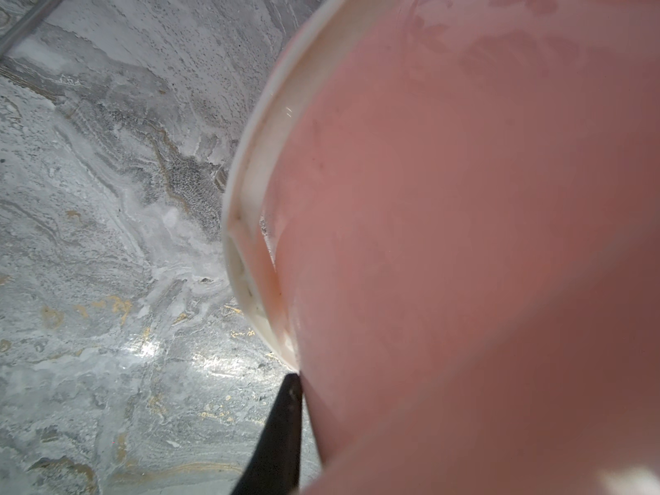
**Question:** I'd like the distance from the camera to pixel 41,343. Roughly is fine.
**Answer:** I'd say 20 cm.

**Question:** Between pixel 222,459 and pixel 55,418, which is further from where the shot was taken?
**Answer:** Pixel 222,459, it's more distant.

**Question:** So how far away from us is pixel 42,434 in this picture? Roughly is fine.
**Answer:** Estimated at 20 cm.

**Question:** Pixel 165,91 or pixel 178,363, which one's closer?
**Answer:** Pixel 165,91.

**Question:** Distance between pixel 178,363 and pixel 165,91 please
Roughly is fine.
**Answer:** ~20 cm

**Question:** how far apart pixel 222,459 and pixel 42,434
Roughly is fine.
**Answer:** About 13 cm, straight-line.

